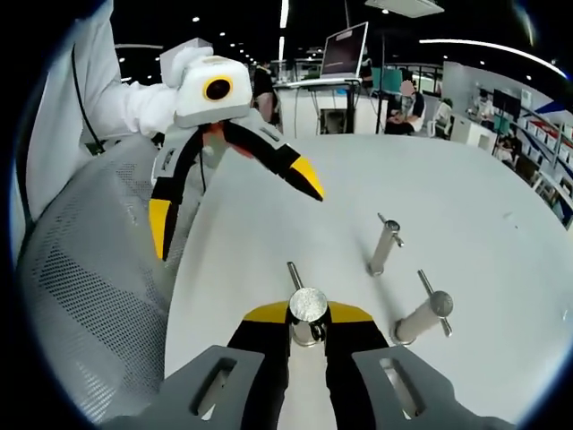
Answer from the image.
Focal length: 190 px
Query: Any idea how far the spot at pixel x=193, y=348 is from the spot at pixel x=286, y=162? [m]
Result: The direct distance between the spot at pixel x=193, y=348 and the spot at pixel x=286, y=162 works out to 0.20 metres.
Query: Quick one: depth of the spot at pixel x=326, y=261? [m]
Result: Along the camera's viewing axis, the spot at pixel x=326, y=261 is 0.19 metres out.
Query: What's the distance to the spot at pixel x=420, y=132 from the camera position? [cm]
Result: In this image, the depth of the spot at pixel x=420, y=132 is roughly 196 centimetres.
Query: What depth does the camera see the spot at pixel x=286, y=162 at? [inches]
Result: Measured from the camera, the spot at pixel x=286, y=162 is 7 inches away.
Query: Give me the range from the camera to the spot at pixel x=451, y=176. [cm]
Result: The z-distance from the camera to the spot at pixel x=451, y=176 is 33 centimetres.
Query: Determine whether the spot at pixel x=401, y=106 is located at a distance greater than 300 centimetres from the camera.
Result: Nope.
